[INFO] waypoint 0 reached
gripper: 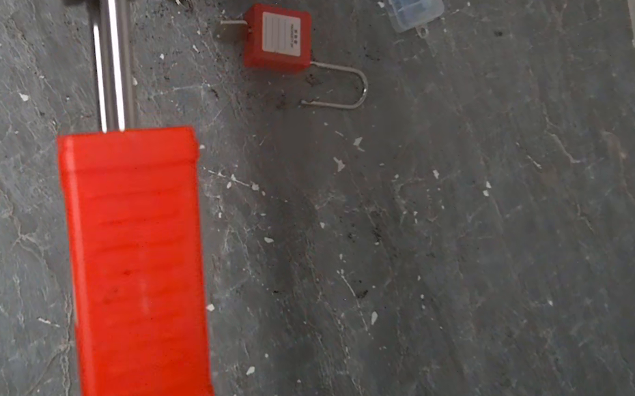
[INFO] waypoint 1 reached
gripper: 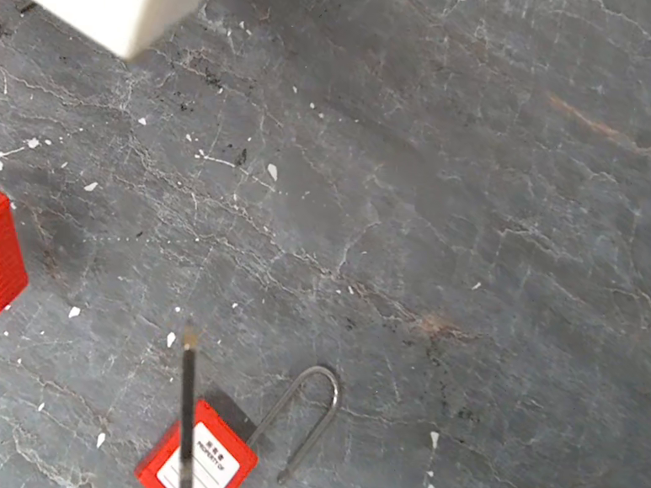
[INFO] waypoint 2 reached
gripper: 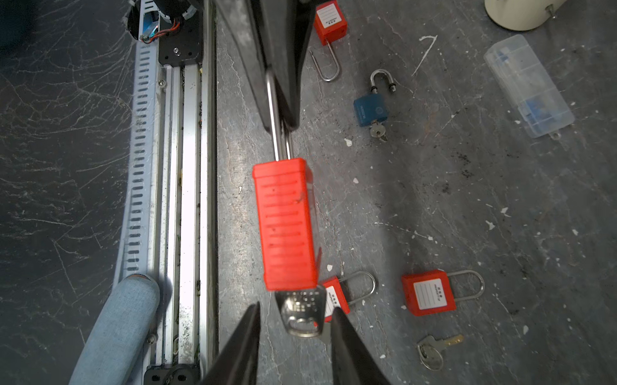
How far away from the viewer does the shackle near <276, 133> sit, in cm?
9.0
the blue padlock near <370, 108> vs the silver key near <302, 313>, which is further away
blue padlock
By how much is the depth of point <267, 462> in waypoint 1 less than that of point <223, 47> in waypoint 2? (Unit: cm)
5.9
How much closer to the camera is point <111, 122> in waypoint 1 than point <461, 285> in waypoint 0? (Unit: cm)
14.0
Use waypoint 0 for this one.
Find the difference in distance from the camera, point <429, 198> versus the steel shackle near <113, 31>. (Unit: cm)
35.1
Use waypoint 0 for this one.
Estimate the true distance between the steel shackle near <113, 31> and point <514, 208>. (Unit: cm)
44.2
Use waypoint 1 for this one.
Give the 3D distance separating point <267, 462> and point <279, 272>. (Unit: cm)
9.2
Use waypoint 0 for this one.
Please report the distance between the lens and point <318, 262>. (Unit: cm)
35.9
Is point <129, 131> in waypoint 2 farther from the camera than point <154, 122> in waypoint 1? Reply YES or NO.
YES.
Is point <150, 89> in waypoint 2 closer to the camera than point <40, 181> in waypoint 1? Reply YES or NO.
NO.
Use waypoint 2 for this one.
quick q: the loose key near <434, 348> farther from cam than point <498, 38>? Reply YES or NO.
NO.
